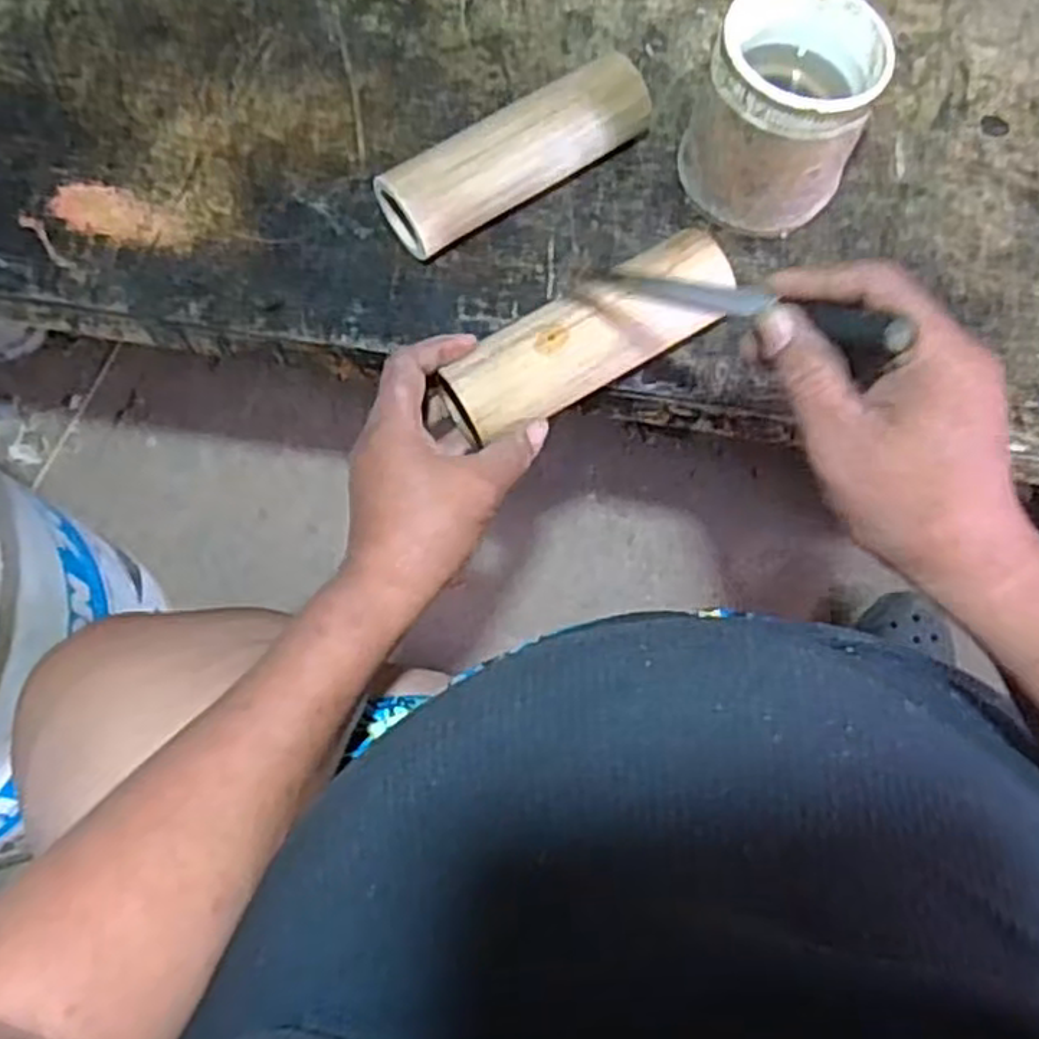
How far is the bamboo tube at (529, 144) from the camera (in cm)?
58.2
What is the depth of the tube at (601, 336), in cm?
52.1
